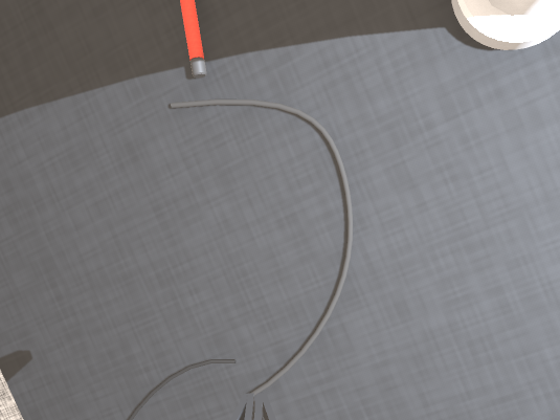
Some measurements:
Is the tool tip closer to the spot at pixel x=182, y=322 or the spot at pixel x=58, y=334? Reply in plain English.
It would be the spot at pixel x=182, y=322.

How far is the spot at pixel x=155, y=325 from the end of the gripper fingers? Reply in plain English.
It measures 278 millimeters.

